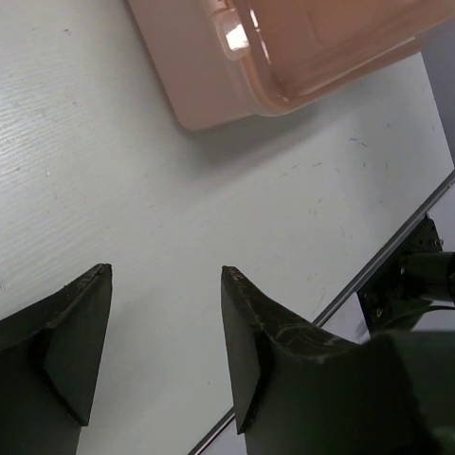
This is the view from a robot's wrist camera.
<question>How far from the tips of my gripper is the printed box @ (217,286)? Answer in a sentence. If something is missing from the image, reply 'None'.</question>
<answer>None</answer>
<question>How far is the pink box @ (262,66) from where the fingertips are? Answer in a sentence. If something is missing from the image, reply 'None'.</question>
<answer>From the fingertips, the distance to the pink box @ (262,66) comes to 14.1 cm.</answer>
